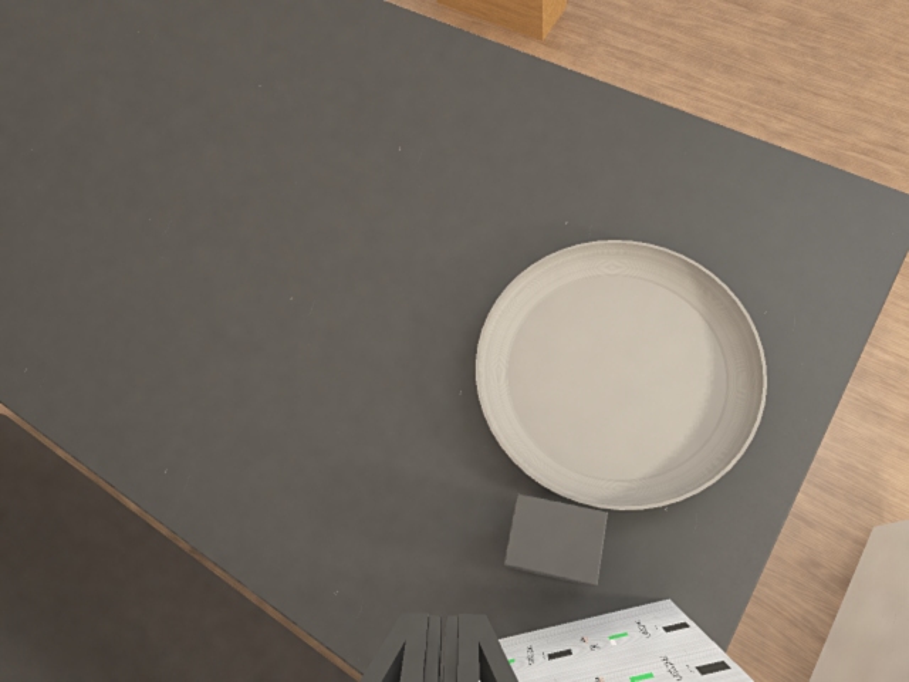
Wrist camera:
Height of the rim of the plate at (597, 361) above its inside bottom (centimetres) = 1.8 cm
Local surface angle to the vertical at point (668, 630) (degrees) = 12 deg
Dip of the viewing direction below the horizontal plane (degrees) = 68 deg
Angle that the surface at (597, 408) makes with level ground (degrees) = 0 deg
